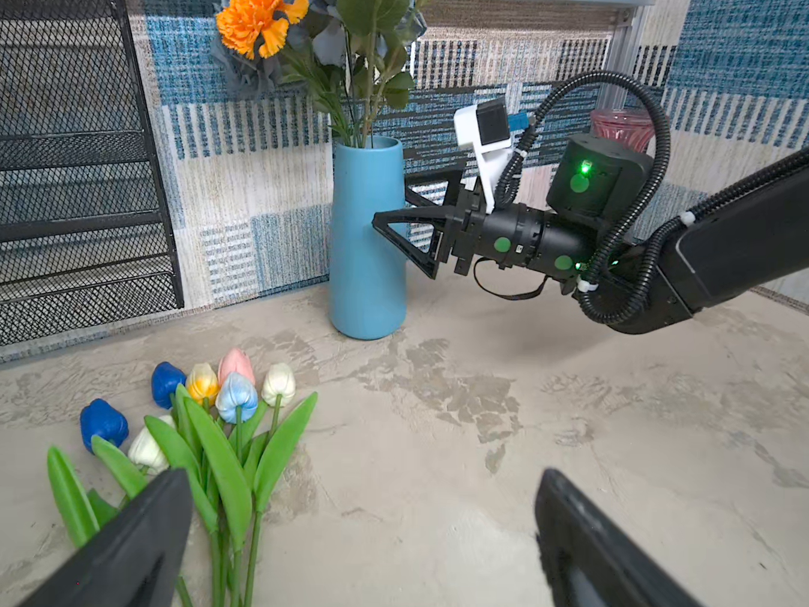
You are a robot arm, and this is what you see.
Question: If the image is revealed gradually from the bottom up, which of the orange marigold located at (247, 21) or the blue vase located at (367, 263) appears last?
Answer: the orange marigold

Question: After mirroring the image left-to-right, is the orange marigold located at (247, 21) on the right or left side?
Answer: right

